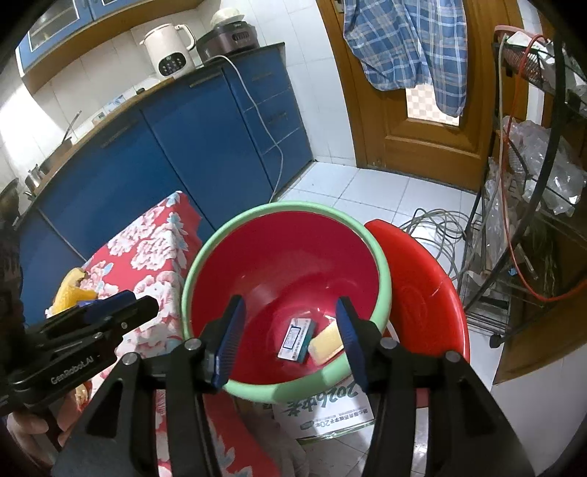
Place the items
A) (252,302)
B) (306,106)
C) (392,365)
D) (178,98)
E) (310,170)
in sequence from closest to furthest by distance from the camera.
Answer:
(392,365) < (252,302) < (178,98) < (306,106) < (310,170)

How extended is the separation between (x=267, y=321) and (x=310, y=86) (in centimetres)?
111.5

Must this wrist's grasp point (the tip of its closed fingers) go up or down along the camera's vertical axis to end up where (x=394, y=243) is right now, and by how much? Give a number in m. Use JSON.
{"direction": "up", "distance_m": 0.036}

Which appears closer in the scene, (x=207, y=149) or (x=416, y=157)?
(x=207, y=149)

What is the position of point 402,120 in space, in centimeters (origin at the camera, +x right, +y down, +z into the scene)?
(51.0, -56.8, 83.9)

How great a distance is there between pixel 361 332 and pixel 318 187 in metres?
1.17

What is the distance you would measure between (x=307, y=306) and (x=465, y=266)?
52.8 centimetres

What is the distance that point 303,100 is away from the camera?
105.4cm

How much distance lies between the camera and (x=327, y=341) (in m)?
0.39

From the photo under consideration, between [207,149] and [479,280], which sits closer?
[479,280]

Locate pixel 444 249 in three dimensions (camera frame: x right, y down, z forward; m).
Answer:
(0.592, 0.023, 0.727)

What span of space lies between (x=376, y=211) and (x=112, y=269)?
998 millimetres

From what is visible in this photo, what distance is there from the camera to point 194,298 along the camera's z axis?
0.27m

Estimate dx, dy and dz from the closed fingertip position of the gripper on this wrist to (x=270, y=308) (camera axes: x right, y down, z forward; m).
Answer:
(-0.043, 0.092, 0.301)

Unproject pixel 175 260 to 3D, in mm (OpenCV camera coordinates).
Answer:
(-166, 25, 291)

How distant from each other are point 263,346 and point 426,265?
32.3cm

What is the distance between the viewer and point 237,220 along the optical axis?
31.1 centimetres

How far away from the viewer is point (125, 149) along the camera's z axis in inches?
21.08

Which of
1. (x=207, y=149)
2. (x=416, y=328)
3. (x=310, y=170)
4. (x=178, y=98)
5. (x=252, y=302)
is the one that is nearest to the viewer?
(x=416, y=328)

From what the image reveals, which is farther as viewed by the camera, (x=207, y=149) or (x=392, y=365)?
(x=207, y=149)

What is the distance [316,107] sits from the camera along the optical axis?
1.05 metres

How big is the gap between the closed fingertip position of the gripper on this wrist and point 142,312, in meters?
0.12

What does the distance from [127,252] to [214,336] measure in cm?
38.7

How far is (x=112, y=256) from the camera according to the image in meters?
0.36

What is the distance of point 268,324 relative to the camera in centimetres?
42.9

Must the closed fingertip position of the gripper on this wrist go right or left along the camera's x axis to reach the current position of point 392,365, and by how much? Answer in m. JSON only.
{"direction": "right", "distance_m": 0.033}

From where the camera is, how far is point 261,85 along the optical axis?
2.822 ft
